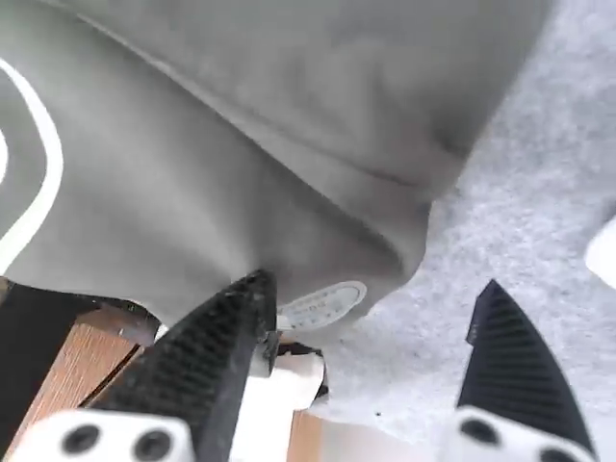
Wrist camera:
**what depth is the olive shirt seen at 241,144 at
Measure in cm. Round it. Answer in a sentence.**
The camera sees the olive shirt seen at 241,144 at a depth of 14 cm.

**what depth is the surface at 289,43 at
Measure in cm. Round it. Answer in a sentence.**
The camera sees the surface at 289,43 at a depth of 11 cm.

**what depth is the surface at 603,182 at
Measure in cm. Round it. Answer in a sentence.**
The camera sees the surface at 603,182 at a depth of 14 cm.

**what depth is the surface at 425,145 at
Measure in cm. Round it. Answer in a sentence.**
The camera sees the surface at 425,145 at a depth of 13 cm.

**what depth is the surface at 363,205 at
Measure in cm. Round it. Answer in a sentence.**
The camera sees the surface at 363,205 at a depth of 15 cm.

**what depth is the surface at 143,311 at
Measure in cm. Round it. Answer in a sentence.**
The camera sees the surface at 143,311 at a depth of 25 cm.

